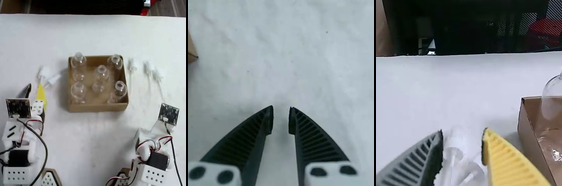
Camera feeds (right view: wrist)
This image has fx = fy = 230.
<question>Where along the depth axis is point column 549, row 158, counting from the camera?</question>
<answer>roughly 27.0 centimeters</answer>
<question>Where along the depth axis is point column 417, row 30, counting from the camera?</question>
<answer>roughly 192.6 centimeters</answer>
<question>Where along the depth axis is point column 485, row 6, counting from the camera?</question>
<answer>roughly 58.2 centimeters</answer>
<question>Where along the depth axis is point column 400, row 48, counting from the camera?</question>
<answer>roughly 169.3 centimeters</answer>
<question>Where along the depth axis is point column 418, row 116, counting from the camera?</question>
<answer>roughly 34.7 centimeters</answer>
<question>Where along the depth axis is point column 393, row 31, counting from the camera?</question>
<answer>roughly 155.7 centimeters</answer>
